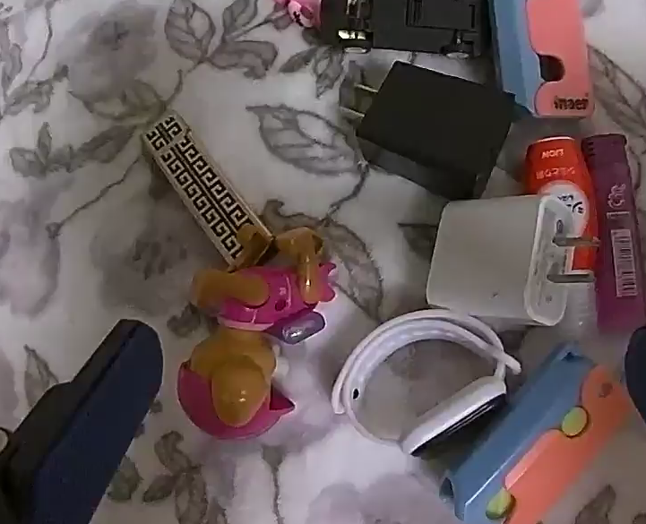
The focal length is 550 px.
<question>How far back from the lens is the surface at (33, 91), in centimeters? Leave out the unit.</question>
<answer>27.3</answer>
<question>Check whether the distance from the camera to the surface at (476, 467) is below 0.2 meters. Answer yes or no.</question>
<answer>Yes.</answer>
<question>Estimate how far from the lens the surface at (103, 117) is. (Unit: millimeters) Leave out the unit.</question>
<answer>258</answer>
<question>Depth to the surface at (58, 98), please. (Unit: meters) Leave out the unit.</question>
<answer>0.267</answer>
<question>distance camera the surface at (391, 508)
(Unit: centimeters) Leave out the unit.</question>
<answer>19.1</answer>
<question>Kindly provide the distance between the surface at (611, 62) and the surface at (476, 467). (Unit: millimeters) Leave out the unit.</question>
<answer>188</answer>
